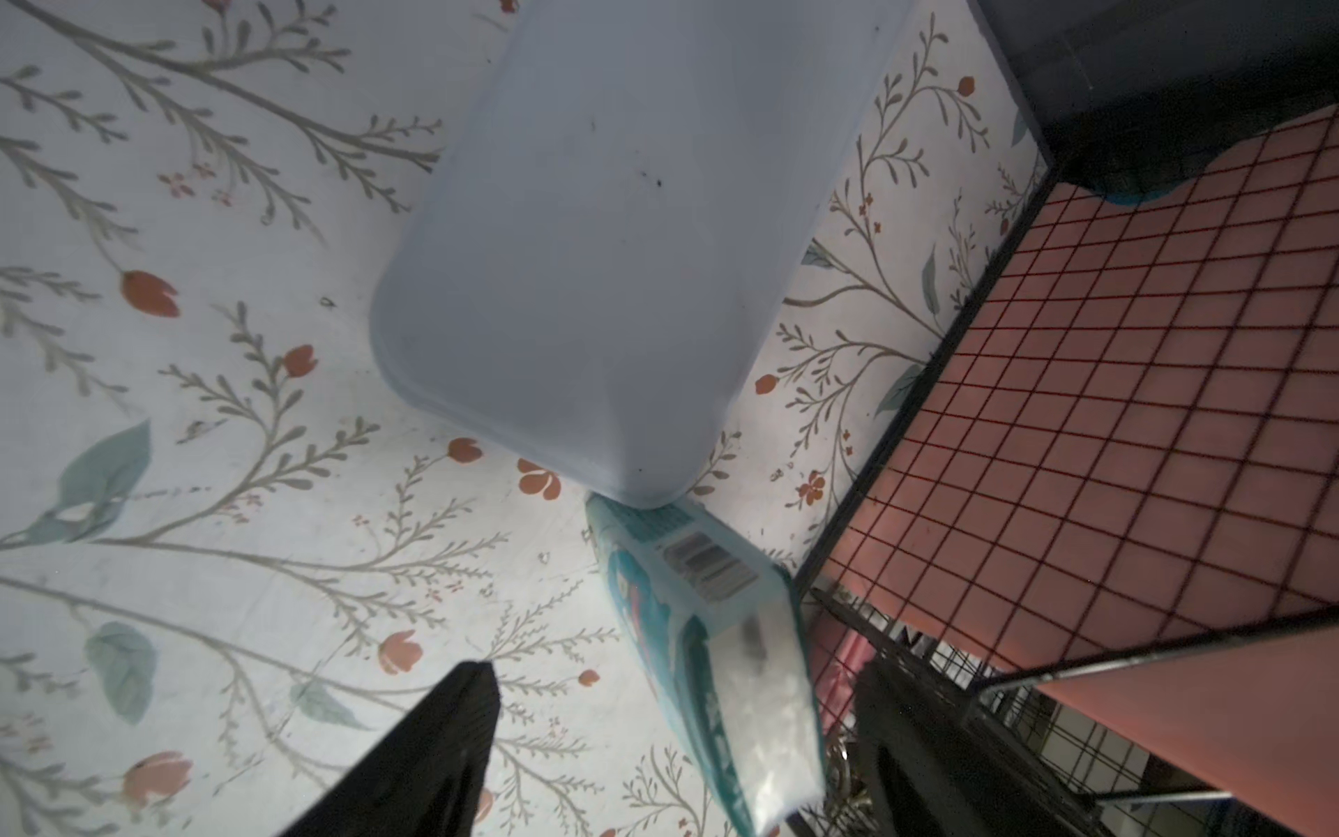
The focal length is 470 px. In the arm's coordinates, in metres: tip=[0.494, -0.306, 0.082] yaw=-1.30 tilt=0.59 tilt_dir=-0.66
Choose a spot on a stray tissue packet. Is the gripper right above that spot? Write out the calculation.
Stray tissue packet: pixel (699, 623)
Spot straight below the gripper: (667, 683)
Gap right in the image ≈ 0.003 m
Gap up in the image ≈ 0.017 m
Image right, in the arm's axes = (cos(yaw), sin(yaw)) = (cos(-1.30), sin(-1.30)) = (0.267, -0.964)
Image up, in the arm's axes = (-sin(yaw), cos(yaw)) = (0.964, 0.267)
Move = gap right × image right + gap up × image up = 0.003 × (0.267, -0.964) + 0.017 × (0.964, 0.267) = (0.017, 0.002) m
New position = tip + move = (0.494, -0.306) + (0.017, 0.002) = (0.511, -0.304) m
Distance to move = √(0.017² + 0.002²) = 0.017 m
Lined up (within 0.02 m)? 0.017 < 0.02, so yes
